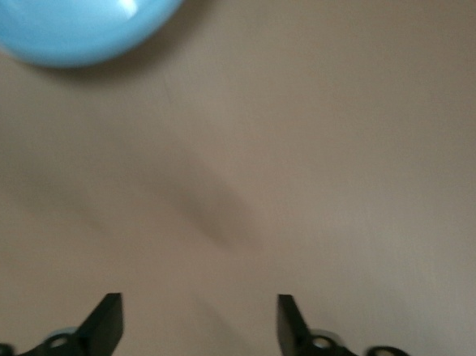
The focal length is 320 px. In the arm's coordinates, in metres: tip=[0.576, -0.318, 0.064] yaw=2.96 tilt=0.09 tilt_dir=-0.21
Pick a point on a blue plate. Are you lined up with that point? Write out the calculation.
Blue plate: at (70, 28)
Spot straight below the gripper: (213, 273)
Gap right in the image ~ -0.092 m
Gap up in the image ~ 0.174 m
Image right, in the arm's axes = (cos(yaw), sin(yaw)) = (cos(2.96), sin(2.96)) = (-0.984, 0.181)
Image up, in the arm's axes = (-sin(yaw), cos(yaw)) = (-0.181, -0.984)
Move = gap right * image right + gap up * image up = -0.092 * (-0.984, 0.181) + 0.174 * (-0.181, -0.984) = (0.059, -0.188) m
Goal = tip + move = (0.576, -0.318) + (0.059, -0.188) = (0.635, -0.506) m
Length of the move = sqrt(0.059**2 + (-0.188)**2) = 0.197 m
Lined up (within 0.02 m)? 0.197 >= 0.02, so no
